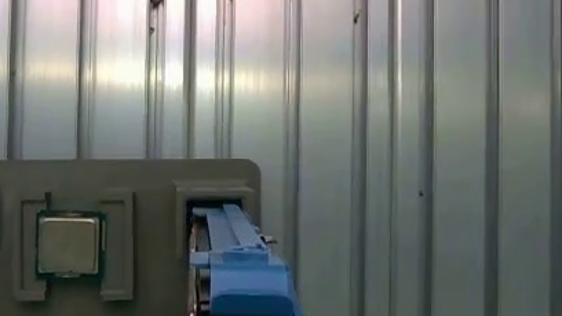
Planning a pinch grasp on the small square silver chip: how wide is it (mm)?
About 33 mm across.
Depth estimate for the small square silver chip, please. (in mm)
Depth: 292 mm.
